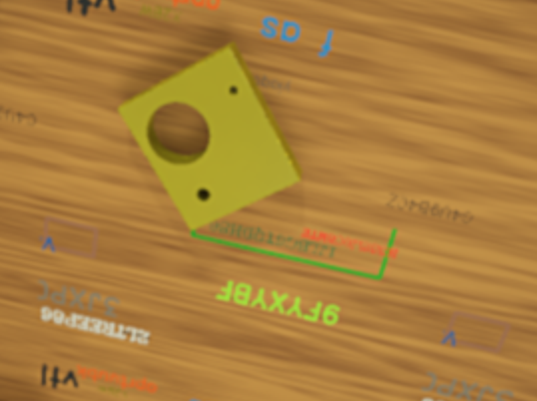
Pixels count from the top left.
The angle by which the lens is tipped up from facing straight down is 23 deg.
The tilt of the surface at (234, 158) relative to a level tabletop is 0 deg.
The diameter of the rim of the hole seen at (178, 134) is 4 centimetres.
